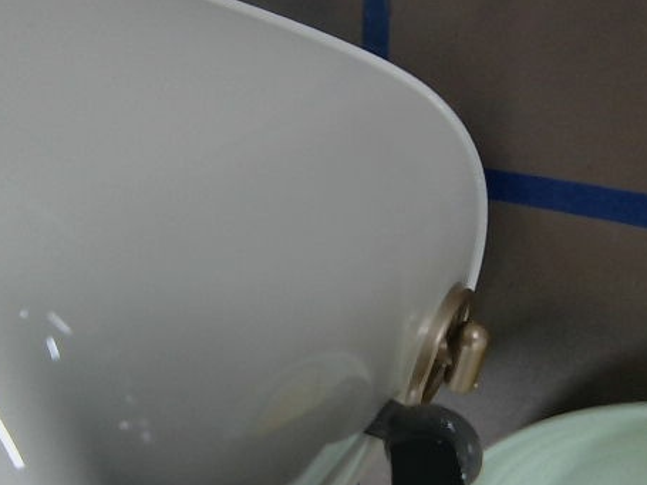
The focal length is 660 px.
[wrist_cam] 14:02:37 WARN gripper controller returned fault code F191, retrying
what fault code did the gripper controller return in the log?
F191
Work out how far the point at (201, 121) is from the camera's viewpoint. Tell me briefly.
139 millimeters.
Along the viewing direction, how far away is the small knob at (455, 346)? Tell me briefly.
Depth: 177 millimeters.
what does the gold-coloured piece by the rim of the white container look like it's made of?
metal, maybe brass or painted plastic
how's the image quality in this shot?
it's a bit soft and dim, with some bright reflections on the glossy white surface.
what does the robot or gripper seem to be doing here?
it seems to be handling a small bronze-coloured part at the edge of a big white container.
